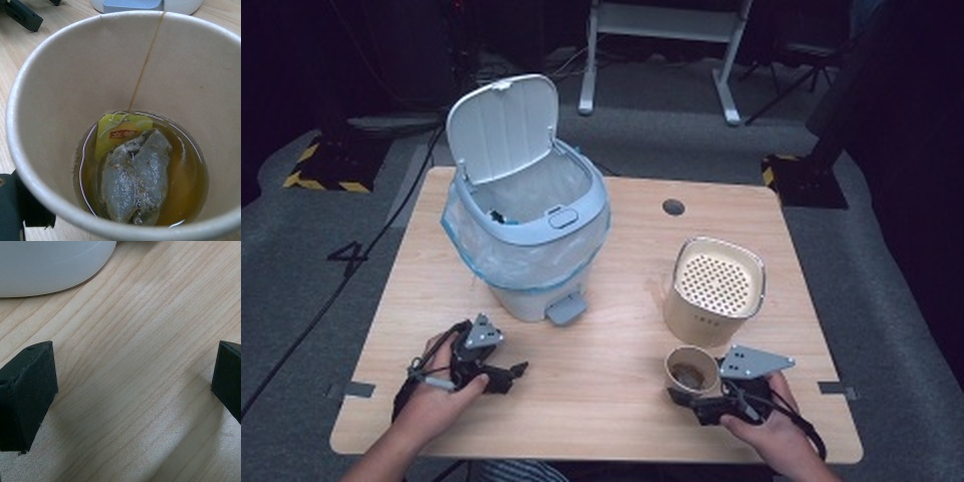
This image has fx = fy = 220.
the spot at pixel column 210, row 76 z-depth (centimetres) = 9.8
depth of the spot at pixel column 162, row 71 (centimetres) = 11.9
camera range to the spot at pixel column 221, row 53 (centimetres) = 9.0
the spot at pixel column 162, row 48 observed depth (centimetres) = 10.5
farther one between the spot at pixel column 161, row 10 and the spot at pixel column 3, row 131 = spot at pixel column 161, row 10
